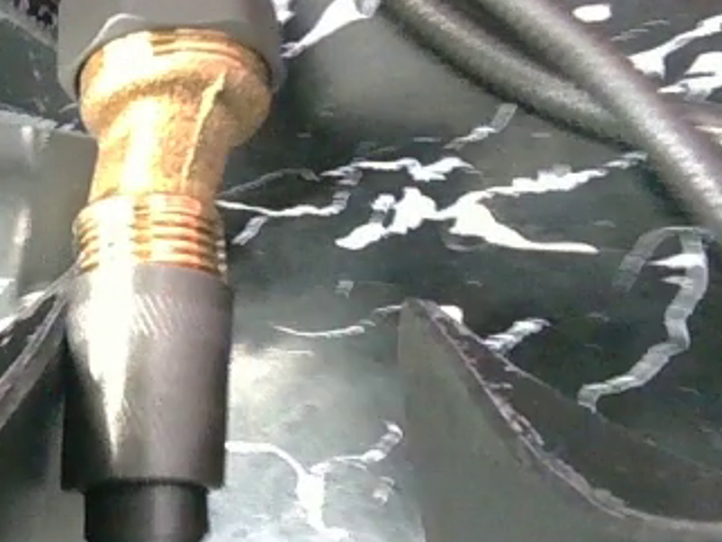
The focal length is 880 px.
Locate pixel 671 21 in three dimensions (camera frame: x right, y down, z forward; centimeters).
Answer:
(8.0, -6.5, 23.3)

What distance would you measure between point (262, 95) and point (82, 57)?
2.4cm

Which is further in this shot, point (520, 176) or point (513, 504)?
point (520, 176)

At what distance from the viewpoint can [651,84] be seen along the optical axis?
210 millimetres

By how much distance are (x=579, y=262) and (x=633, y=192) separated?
0.022 meters

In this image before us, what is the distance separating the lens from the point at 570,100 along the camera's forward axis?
22.4 centimetres

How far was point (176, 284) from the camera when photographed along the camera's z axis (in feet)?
0.351

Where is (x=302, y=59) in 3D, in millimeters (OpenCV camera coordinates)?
(-18, -63, 260)

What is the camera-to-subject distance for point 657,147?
205 mm

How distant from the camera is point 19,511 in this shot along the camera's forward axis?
83 millimetres

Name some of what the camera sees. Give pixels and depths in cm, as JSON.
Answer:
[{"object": "hose", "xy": [145, 372], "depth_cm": 10.4}]

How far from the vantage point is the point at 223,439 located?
0.360 ft

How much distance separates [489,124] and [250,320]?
0.279 feet

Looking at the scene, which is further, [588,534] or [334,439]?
[334,439]

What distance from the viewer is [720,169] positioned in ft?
0.660

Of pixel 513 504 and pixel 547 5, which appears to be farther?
pixel 547 5

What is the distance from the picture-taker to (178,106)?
0.108 meters

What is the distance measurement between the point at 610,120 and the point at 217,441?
148 millimetres
